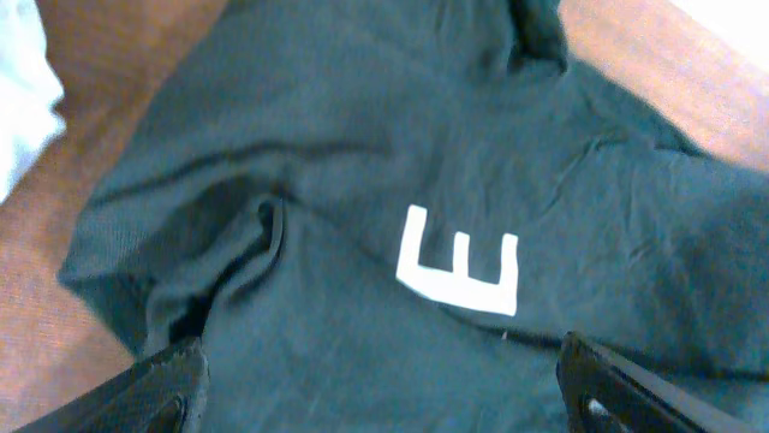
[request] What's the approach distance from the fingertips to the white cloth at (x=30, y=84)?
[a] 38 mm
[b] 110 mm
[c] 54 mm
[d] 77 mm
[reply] d
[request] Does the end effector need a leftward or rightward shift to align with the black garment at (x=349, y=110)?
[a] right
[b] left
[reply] b
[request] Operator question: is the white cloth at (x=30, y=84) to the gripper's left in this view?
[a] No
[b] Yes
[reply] b
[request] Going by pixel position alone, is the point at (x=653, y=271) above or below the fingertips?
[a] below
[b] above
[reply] b
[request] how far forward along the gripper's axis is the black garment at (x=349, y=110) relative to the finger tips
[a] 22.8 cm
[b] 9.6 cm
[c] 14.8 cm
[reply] c
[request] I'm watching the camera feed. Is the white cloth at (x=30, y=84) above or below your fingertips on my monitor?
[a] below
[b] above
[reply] b
